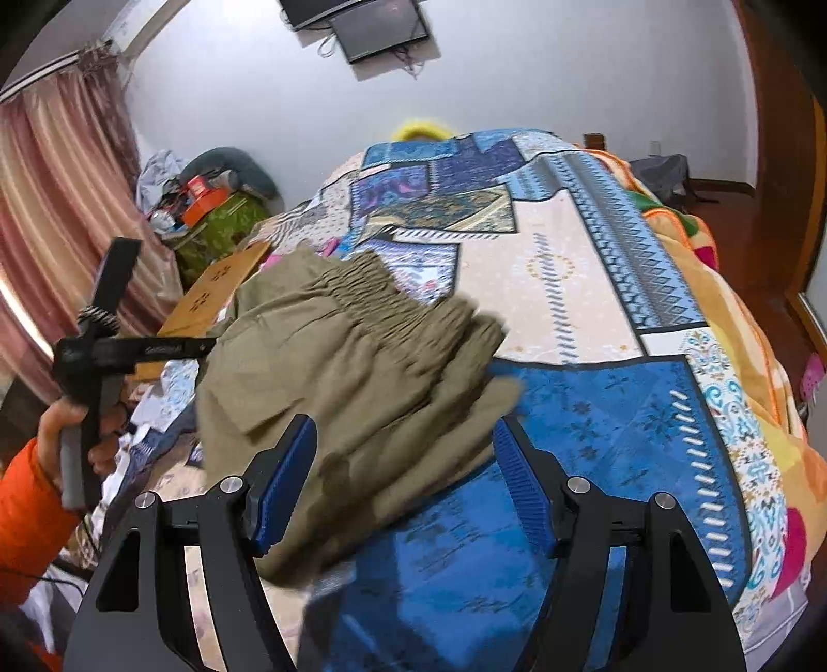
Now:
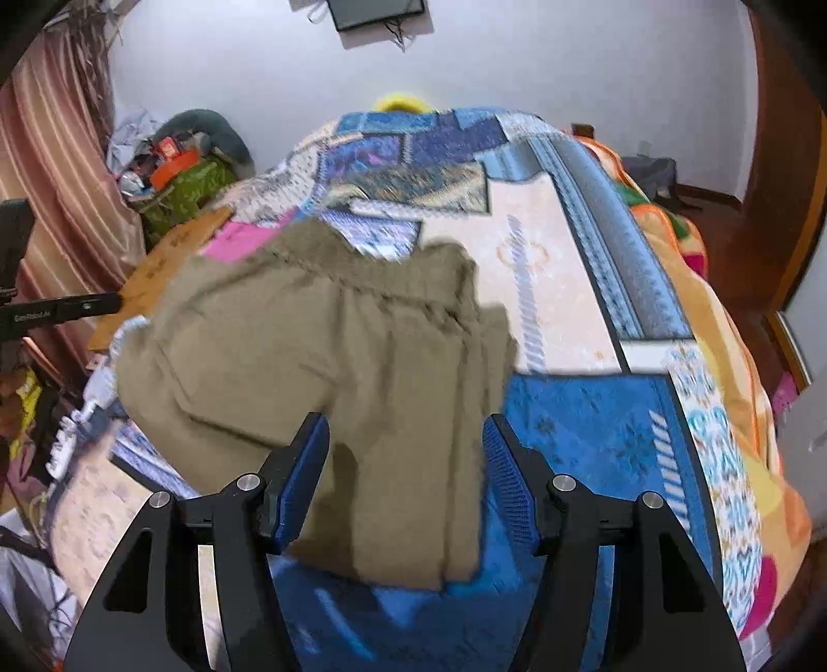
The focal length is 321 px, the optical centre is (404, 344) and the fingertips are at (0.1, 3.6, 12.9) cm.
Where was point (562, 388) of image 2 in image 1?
[593, 376]
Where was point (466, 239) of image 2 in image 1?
[499, 257]
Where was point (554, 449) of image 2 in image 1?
[590, 427]
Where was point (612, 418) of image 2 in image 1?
[638, 398]
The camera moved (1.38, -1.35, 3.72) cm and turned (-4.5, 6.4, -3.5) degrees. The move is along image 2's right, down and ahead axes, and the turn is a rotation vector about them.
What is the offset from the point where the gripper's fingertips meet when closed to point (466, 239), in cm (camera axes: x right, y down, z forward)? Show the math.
Match in image 1: (499, 257)
Lens distortion: small
With the camera's turn undone = (499, 257) rotated by (4.5, -6.4, 3.5) degrees = (469, 237)
Parallax in x = 469 − 466 = 3 px, too small to triangulate
Depth ≈ 32.6 cm
Right of the camera ≈ 6.7 cm
Down from the camera ≈ -11.3 cm
Offset = (right, down, depth) − fingertips = (6.7, -11.3, 32.6) − (0.1, 3.6, 12.9) = (6.6, -14.9, 19.7) cm
Would the fingertips close on that exact spot? no
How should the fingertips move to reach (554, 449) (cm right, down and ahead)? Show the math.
Match in image 1: (590, 427)
Lens distortion: noticeable, but triangulation still works here
With the camera's turn undone = (590, 427) rotated by (4.5, -6.4, 3.5) degrees = (538, 406)
Parallax in y = 406 − 449 = -43 px
Pixels from centre = 406 − 344 = 62 px
Depth = (focal length × move down − pixels from centre × move ahead) ÷ parallax = (321 × (-1.35) − 62 × 3.72) ÷ (-43) = (-433.35 − 230.64) ÷ (-43) = -663.99 ÷ (-43) = 15.4 cm
Right of the camera ≈ 8.2 cm
Down from the camera ≈ 5.8 cm
Offset = (right, down, depth) − fingertips = (8.2, 5.8, 15.4) − (0.1, 3.6, 12.9) = (8.1, 2.2, 2.5) cm
Would the fingertips close on that exact spot? no
